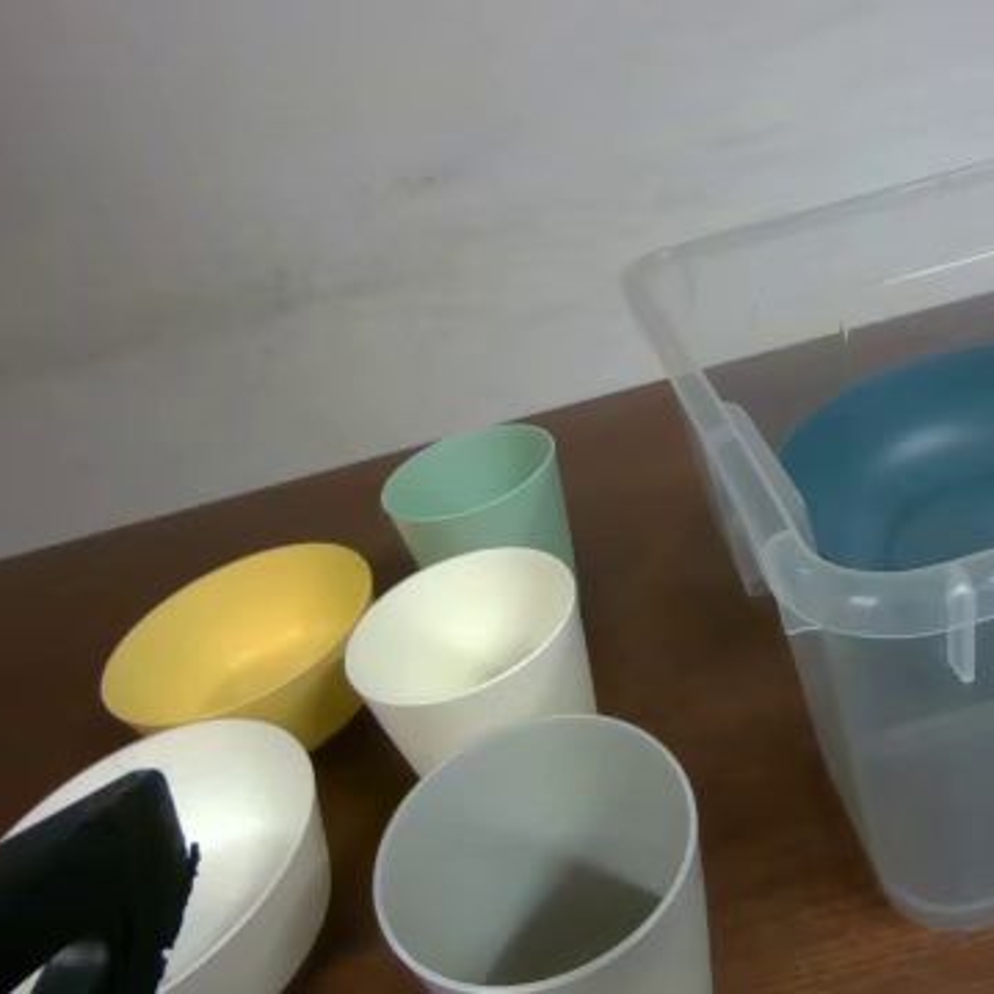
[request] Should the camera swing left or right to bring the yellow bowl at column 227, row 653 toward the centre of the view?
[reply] Left.
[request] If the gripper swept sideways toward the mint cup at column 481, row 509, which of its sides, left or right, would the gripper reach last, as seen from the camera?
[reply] Left.
